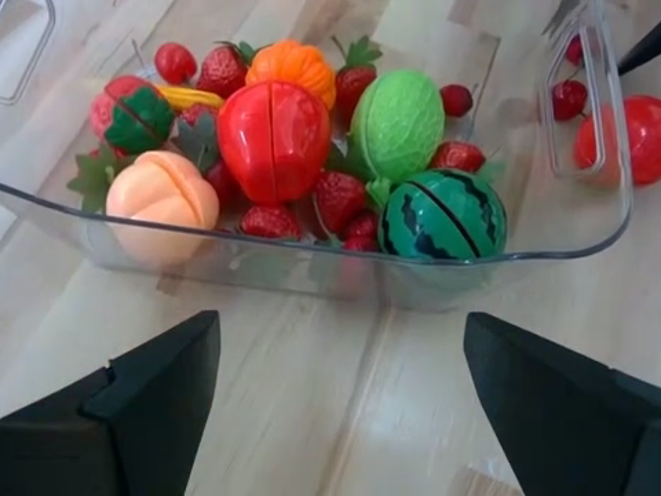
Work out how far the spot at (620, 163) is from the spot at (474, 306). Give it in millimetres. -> 114 millimeters.
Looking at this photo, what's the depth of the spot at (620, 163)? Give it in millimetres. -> 256 millimeters.
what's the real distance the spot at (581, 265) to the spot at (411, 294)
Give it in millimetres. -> 107 millimeters.
